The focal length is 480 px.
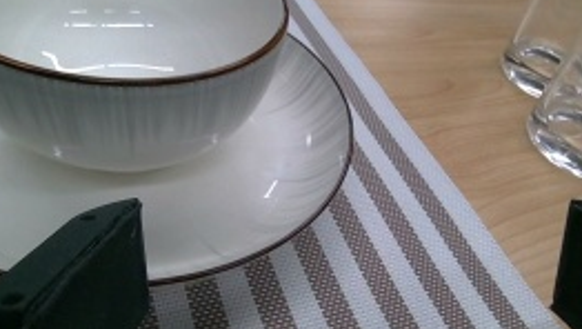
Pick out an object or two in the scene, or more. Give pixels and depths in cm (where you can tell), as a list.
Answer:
- placemat (372, 318): 17.4 cm
- bowl (98, 38)
- saucer plate (283, 167): 21.1 cm

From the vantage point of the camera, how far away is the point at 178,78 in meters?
0.133

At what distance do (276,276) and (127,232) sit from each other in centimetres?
10.0

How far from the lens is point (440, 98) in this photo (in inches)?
11.60

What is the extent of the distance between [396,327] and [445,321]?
21 mm

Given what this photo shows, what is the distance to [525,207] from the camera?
0.236m

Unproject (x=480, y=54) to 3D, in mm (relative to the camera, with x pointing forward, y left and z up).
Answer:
(348, -137, 79)

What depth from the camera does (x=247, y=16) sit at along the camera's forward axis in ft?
0.643

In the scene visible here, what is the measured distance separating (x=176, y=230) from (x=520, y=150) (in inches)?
7.78

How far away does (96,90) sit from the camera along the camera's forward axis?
127 millimetres

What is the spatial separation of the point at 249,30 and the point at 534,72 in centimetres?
21.5

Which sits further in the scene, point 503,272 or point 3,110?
point 503,272

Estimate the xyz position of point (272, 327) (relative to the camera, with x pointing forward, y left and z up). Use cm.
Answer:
(16.5, 0.7, -5.7)

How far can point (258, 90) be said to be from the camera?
0.164m

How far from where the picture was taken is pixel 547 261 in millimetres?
212

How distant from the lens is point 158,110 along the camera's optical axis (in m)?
0.137

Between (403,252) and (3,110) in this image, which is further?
(403,252)

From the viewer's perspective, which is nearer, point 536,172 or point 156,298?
point 156,298
